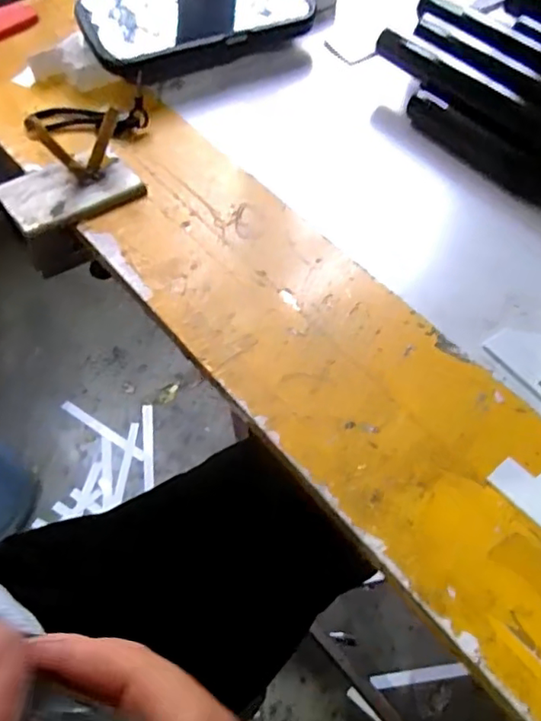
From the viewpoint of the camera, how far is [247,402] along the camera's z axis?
0.28 m

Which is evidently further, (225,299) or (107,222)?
(107,222)

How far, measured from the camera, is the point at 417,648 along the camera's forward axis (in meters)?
0.84

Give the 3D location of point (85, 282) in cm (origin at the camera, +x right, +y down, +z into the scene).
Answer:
(-42.3, -16.2, 132.9)

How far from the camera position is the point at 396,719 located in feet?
2.38

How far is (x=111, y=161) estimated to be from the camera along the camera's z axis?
0.40m

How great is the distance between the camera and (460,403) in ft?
0.90

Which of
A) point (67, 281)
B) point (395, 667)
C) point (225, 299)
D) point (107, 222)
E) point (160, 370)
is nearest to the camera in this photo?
point (225, 299)

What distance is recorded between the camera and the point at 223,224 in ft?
1.20

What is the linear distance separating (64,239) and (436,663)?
81.3 centimetres

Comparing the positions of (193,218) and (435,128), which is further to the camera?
(435,128)

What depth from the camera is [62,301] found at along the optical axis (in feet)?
4.38

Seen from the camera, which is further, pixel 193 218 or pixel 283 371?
pixel 193 218

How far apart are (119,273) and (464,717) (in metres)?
0.85

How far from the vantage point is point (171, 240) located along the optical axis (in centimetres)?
35.8

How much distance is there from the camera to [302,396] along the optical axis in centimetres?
27.9

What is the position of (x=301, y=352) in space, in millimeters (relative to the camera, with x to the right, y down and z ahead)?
(16, -2, 298)

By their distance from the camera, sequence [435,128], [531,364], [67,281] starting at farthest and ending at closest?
1. [67,281]
2. [435,128]
3. [531,364]

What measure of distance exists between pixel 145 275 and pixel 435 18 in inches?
10.78

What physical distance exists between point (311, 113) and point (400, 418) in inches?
12.89

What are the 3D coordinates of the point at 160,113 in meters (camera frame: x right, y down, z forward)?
(-0.079, -0.169, 0.440)

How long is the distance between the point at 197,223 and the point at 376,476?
200 mm

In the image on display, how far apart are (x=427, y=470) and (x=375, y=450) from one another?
0.084 ft
